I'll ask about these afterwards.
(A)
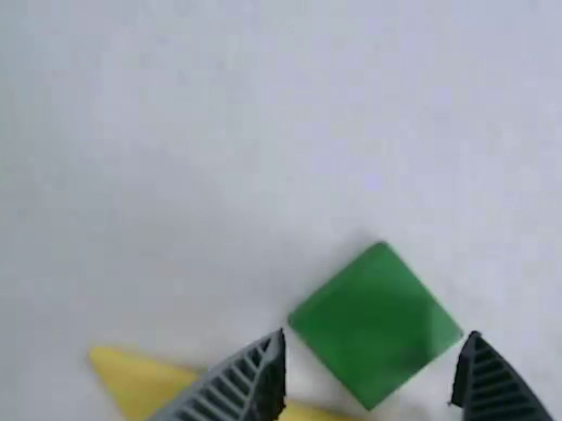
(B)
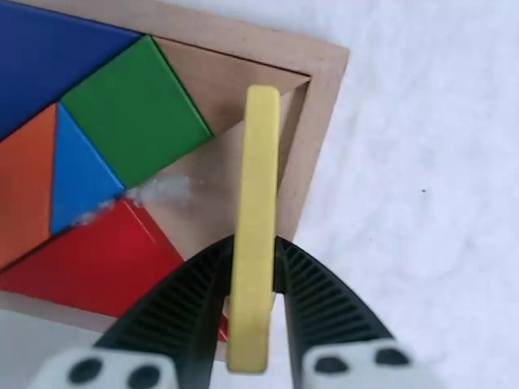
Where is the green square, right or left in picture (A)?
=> Right.
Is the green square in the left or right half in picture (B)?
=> Left.
